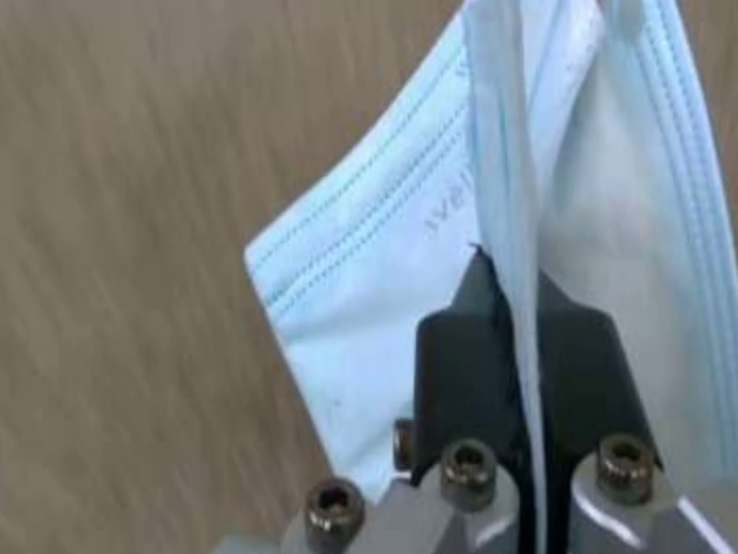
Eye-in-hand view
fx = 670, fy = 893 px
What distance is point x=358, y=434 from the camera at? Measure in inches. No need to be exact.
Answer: 6
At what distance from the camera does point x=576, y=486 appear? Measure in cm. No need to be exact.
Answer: 9
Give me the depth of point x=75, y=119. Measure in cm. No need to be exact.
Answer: 18
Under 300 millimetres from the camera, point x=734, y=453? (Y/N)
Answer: Y.
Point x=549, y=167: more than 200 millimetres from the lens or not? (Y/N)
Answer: N.
